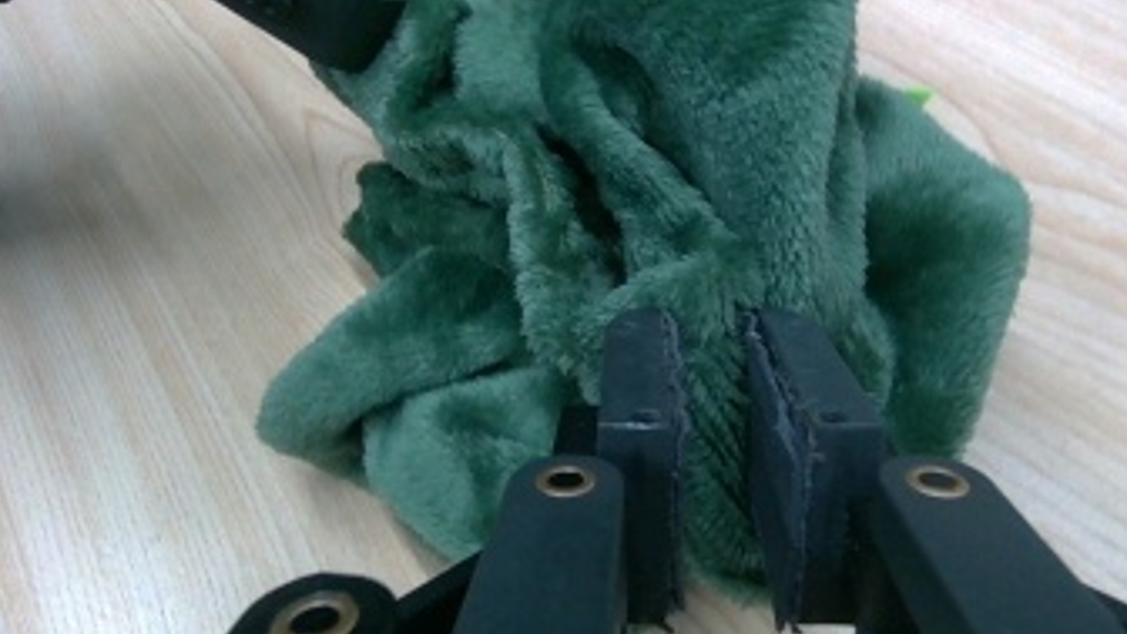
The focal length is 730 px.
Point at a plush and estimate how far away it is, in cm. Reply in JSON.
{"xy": [685, 152], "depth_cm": 11.6}
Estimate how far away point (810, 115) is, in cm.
9.7
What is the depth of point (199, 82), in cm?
25.6
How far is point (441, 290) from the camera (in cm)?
14.3
